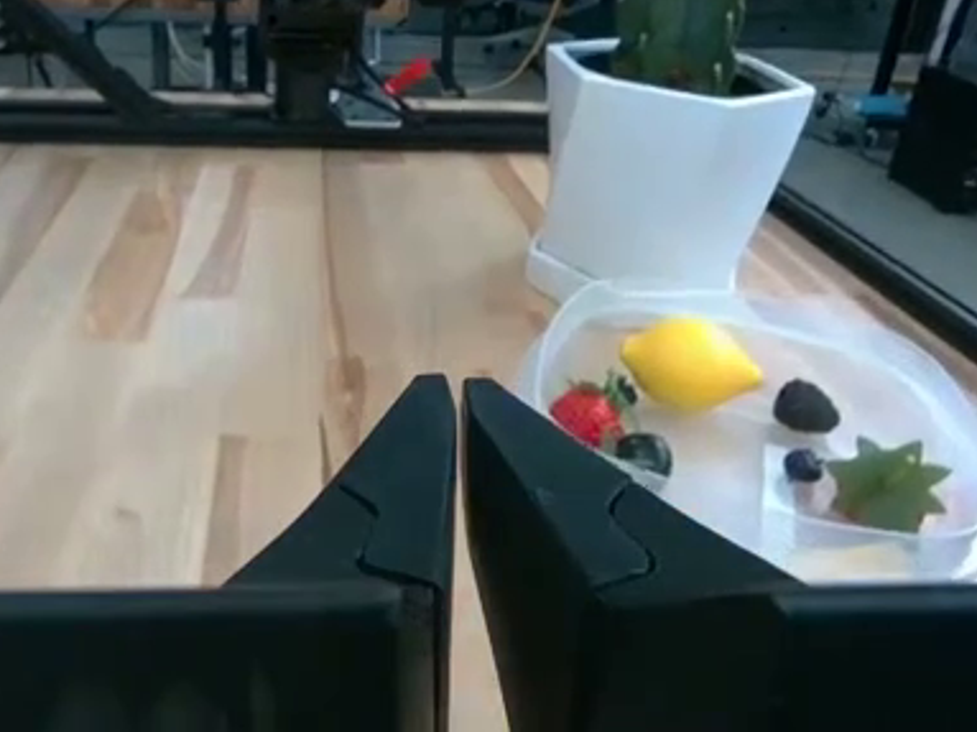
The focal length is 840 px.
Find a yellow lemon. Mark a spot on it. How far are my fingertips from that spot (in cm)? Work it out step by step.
Where the fingertips would meet: pixel (475, 415), depth ≈ 10.9 cm
Yellow lemon: pixel (687, 360), depth ≈ 38.8 cm
Forward = object depth − fingertip depth = 38.8 − 10.9 = 27.9 cm
Right of the fingertips ≈ 12.6 cm
Down from the fingertips ≈ 2.2 cm
Total distance = √(forward² + right² + down²) = √(27.9² + 12.6² + 2.2²) = 30.7 cm
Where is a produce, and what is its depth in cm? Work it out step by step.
Position in the image: (886, 478)
Opposite edges: (883, 528), (890, 449)
Apparent size = √((890 − 883)² + (528 − 449)²) = 79 px
Actual size ≈ 3.0 cm
Distance = focal length × actual size / apparent size = 840 × 3.0 / 79 = 31.9 cm
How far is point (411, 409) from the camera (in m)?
0.093
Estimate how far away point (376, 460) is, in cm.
8.0
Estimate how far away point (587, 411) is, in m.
0.337
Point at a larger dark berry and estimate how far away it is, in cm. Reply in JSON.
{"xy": [804, 411], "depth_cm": 37.5}
